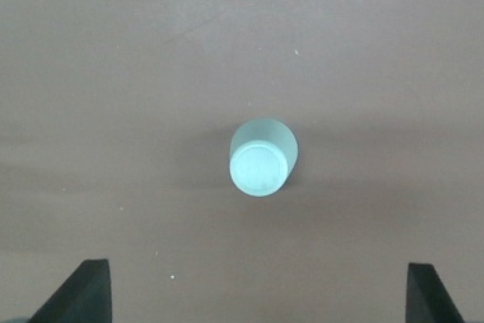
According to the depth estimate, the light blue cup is 48.6 cm from the camera.
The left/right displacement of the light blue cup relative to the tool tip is 1.9 cm to the left.
